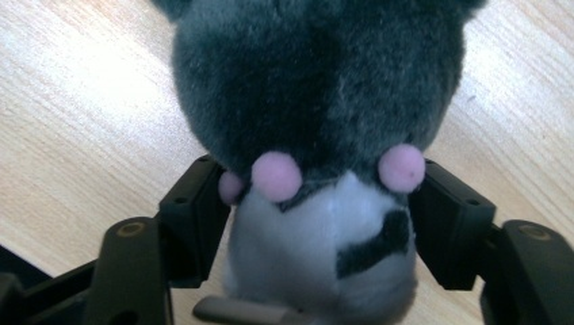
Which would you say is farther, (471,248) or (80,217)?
(80,217)

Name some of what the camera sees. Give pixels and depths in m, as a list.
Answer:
- dark grey plush toy (318,81): 0.049 m
- wooden table (83,102): 0.106 m

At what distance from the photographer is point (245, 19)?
0.050 meters

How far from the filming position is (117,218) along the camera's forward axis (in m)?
0.114

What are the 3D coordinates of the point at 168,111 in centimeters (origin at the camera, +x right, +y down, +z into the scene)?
(-4.3, -1.8, 10.6)

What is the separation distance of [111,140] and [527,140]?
15.1 centimetres

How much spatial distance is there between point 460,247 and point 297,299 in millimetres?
41

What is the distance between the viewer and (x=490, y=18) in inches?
3.81

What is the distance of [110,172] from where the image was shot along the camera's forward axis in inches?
4.37

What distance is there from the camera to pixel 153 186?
4.39 inches

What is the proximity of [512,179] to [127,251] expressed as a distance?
125 millimetres

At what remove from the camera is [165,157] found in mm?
109

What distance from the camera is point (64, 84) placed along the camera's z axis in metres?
0.105

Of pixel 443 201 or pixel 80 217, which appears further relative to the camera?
pixel 80 217

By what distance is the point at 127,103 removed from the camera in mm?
106

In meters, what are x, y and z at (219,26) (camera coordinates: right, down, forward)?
(-0.012, -0.025, 0.053)

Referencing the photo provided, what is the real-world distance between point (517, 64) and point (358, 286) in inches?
3.85

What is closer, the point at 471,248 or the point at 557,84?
the point at 471,248
